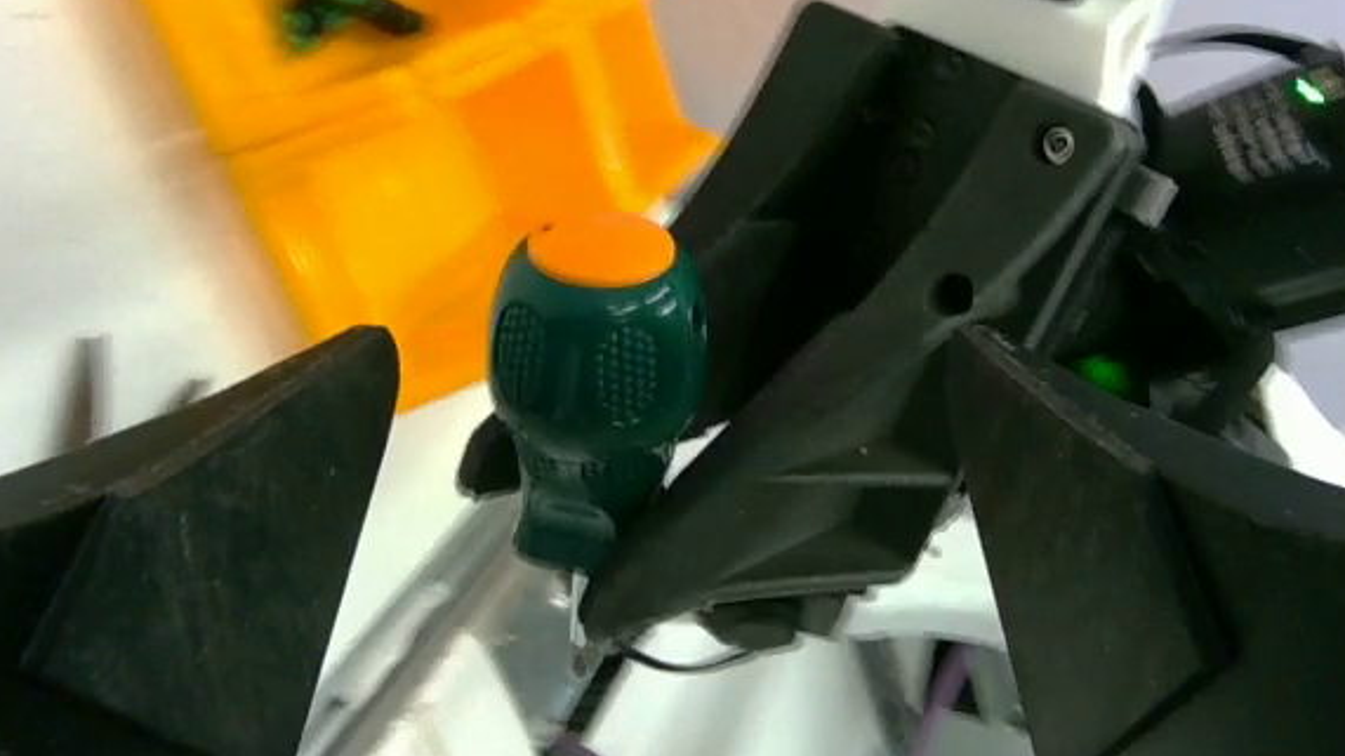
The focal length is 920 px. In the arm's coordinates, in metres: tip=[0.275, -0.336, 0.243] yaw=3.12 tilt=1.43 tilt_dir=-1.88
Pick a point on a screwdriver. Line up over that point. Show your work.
Screwdriver: at (599, 323)
Spot straight below the gripper: (667, 345)
Error right in the image: about -0.018 m
Error up in the image: about -0.001 m
Image right, in the arm's axes = (cos(yaw), sin(yaw)) = (cos(3.12), sin(3.12)) = (-1.000, 0.022)
Image up, in the arm's axes = (-sin(yaw), cos(yaw)) = (-0.022, -1.000)
Move = error right * image right + error up * image up = -0.018 * (-1.000, 0.022) + (-0.001) * (-0.022, -1.000) = (0.018, 0.001) m
Goal = tip + move = (0.275, -0.336) + (0.018, 0.001) = (0.293, -0.335) m
Length of the move = sqrt(0.018^2 + 0.001^2) = 0.018 m
Lined up before the move (within 0.02 m)? 0.018 < 0.02, so yes
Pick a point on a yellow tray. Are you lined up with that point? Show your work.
Yellow tray: at (396, 161)
Spot straight below the gripper: (667, 345)
Error right in the image: about 0.164 m (as if seen from straight overhead; perspective puts the point's pixel left of the landing spot)
Error up in the image: about 0.161 m
Image right, in the arm's axes = (cos(yaw), sin(yaw)) = (cos(3.12), sin(3.12)) = (-1.000, 0.022)
Image up, in the arm's axes = (-sin(yaw), cos(yaw)) = (-0.022, -1.000)
Move = error right * image right + error up * image up = 0.164 * (-1.000, 0.022) + 0.161 * (-0.022, -1.000) = (-0.168, -0.157) m
Goal = tip + move = (0.275, -0.336) + (-0.168, -0.157) = (0.107, -0.493) m
Length of the move = sqrt((-0.168)^2 + (-0.157)^2) = 0.230 m
Lined up (within 0.02 m)? 0.230 >= 0.02, so no
